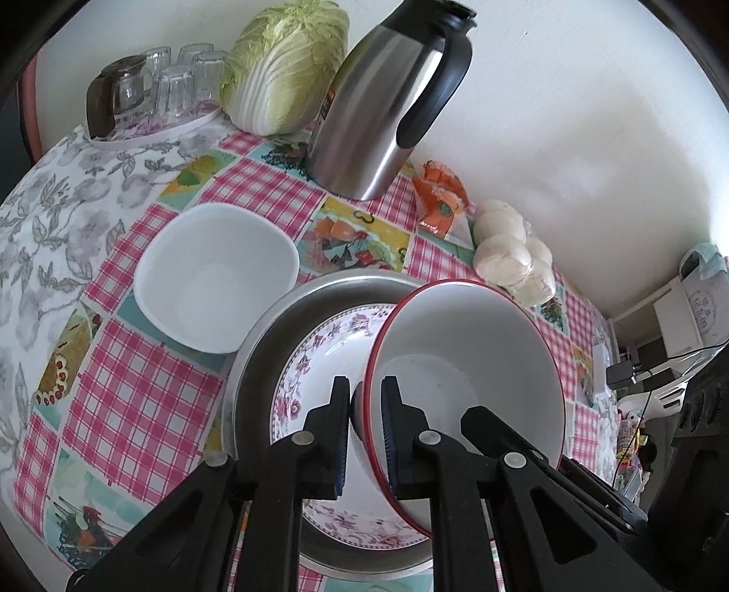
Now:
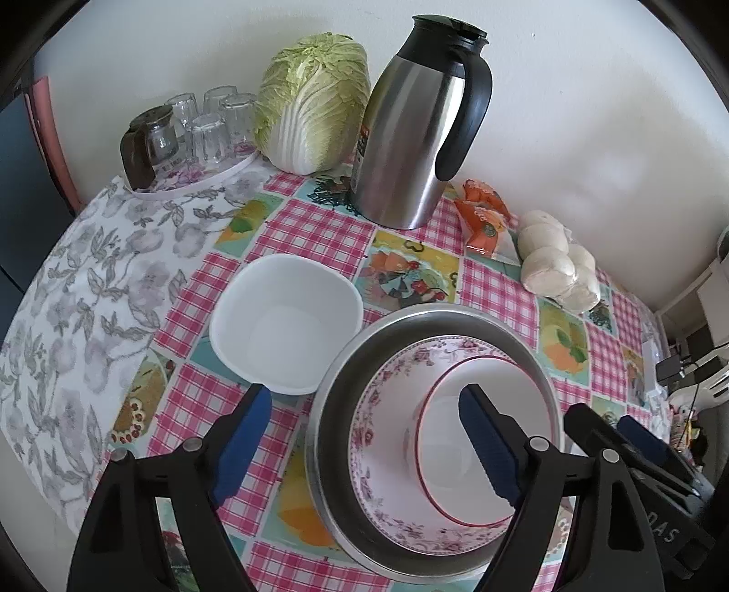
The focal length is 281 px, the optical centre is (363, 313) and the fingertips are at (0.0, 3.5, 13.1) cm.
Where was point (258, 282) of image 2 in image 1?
[191, 232]
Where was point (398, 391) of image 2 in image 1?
[331, 361]
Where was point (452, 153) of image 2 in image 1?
[416, 121]
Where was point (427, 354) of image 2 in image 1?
[365, 322]
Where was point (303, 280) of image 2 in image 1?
[240, 234]
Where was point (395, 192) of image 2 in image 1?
[352, 160]
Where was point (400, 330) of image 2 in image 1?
[336, 294]
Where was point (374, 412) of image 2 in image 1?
[302, 382]
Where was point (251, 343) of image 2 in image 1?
[179, 298]
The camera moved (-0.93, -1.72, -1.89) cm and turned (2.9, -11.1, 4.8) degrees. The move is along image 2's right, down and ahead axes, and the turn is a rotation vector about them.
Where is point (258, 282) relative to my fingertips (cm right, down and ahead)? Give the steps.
Same point in image 1: (191, 232)
Lens distortion: too large to triangulate
Depth ≈ 22.6 cm
Right of the camera ≈ -9.0 cm
Down from the camera ≈ -2.6 cm
Offset = (right, down, depth) - fingertips = (-9.0, -2.6, 22.6) - (0.0, 3.5, 13.1) = (-9.0, -6.1, 9.5) cm
If I closed now, would that point be between the fingertips? no
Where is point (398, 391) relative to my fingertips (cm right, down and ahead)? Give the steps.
Same point in image 1: (331, 361)
Lens distortion: too large to triangulate
Depth ≈ 21.4 cm
Right of the camera ≈ 2.8 cm
Down from the camera ≈ 6.2 cm
Offset = (right, down, depth) - fingertips = (2.8, 6.2, 21.4) - (0.0, 3.5, 13.1) = (2.8, 2.7, 8.3) cm
If I closed now, would that point be between the fingertips? no
